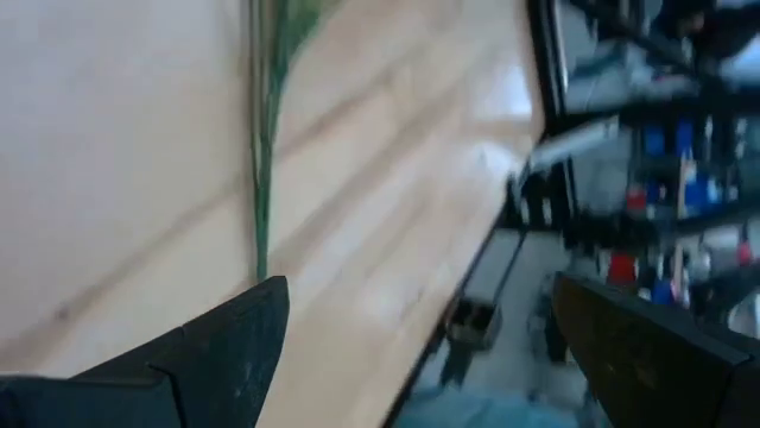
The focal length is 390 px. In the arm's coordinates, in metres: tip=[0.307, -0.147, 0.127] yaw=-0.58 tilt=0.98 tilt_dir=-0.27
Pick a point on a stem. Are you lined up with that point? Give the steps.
Stem: pixel (258, 178)
Spot straight below the gripper: (183, 243)
Gap right in the picture ≈ 0.043 m
Gap up in the picture ≈ 0.031 m
Picture right, in the arm's axes = (cos(yaw), sin(yaw)) = (cos(-0.58), sin(-0.58)) = (0.836, -0.548)
Picture up, in the arm's axes = (-sin(yaw), cos(yaw)) = (0.548, 0.836)
Move = gap right × picture right + gap up × picture up = 0.043 × (0.836, -0.548) + 0.031 × (0.548, 0.836) = (0.053, 0.002) m
Target = tip + move = (0.307, -0.147) + (0.053, 0.002) = (0.360, -0.145) m
Length of the move = √(0.053² + 0.002²) = 0.053 m
Lined up (within 0.02 m)? 0.053 ≥ 0.02, so no
